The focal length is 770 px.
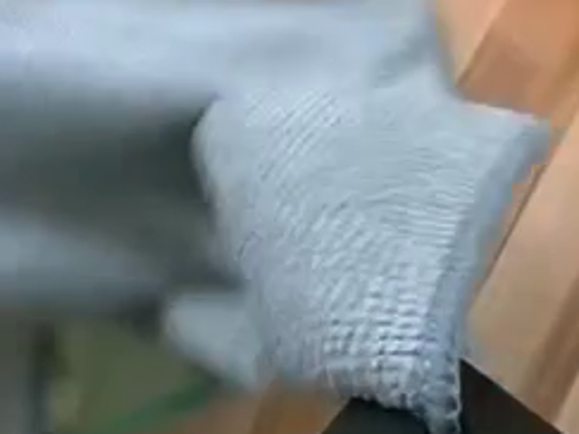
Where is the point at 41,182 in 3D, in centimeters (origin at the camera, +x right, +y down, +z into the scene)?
(-6.6, -0.9, 21.5)

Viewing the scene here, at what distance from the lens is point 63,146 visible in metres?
0.211

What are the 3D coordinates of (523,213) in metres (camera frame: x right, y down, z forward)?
(0.082, -0.001, 0.266)

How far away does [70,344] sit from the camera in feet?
0.766

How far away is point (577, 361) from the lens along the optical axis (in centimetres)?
25.7

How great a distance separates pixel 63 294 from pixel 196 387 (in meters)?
0.050

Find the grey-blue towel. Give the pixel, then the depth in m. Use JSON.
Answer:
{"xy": [403, 375], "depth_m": 0.087}

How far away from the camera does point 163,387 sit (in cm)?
23.8

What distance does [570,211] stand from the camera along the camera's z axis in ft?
0.879

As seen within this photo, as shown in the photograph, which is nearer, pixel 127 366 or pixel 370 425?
pixel 370 425

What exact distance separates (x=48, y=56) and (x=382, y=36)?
105 millimetres

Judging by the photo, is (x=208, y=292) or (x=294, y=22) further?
(x=294, y=22)

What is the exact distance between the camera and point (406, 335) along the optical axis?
0.092 meters

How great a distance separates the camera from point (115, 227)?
0.716 feet

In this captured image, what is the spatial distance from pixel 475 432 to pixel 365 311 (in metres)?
0.025

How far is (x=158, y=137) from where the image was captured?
0.209m

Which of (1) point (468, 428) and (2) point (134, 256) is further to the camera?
(2) point (134, 256)

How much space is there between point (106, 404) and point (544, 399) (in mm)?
143
